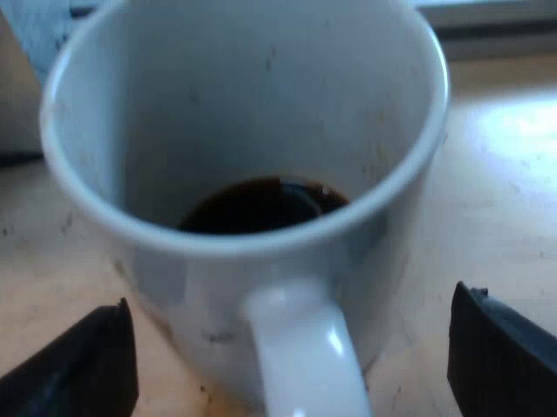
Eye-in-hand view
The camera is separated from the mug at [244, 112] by 17.3 cm.
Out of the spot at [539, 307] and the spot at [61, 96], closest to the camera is the spot at [61, 96].
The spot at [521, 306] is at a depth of 18.0 cm.
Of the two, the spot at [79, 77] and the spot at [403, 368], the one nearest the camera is the spot at [79, 77].
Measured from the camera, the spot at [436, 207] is 20.5 cm away.
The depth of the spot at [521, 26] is 24.8 cm.
